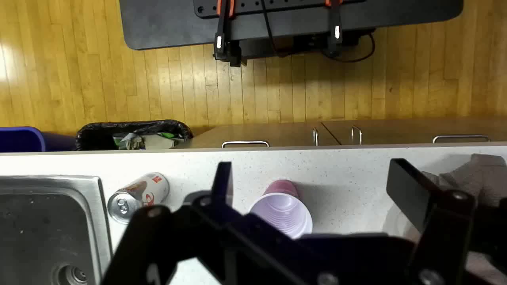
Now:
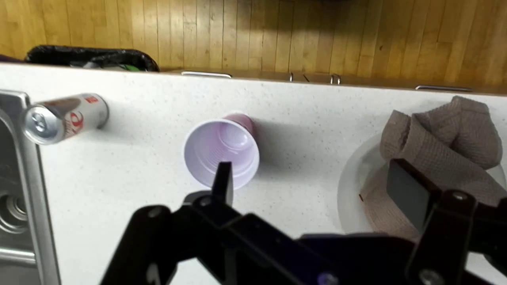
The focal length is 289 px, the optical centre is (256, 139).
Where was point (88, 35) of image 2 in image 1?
[122, 104]
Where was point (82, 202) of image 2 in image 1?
hidden
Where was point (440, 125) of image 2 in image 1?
[465, 181]
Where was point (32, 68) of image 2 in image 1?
[102, 155]
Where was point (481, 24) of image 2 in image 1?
[482, 60]
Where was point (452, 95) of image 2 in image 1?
[470, 150]
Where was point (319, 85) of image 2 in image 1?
[350, 149]
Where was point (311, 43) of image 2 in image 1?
[324, 92]
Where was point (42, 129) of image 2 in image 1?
[125, 211]
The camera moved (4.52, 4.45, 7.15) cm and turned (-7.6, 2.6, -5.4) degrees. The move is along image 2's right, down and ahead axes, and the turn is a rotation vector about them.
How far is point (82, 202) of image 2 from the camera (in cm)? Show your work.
In image 1: hidden, so can't triangulate
Estimated depth ≈ 51.8 cm
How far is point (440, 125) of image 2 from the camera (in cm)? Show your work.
In image 1: (465, 181)
Lens distortion: small
With the camera's turn undone = (465, 181) rotated by (7.6, -2.6, 5.4) degrees = (440, 160)
Disparity in y = 160 - 125 = 35 px
Pixels from centre = 160 - 139 = 21 px
Depth = (focal length × move down - pixels from centre × move ahead) / disparity = (289 × 4.45 - 21 × 7.15) / 35 = (1286.05 - 150.15) / 35 = 1135.9 / 35 = 32.5 cm
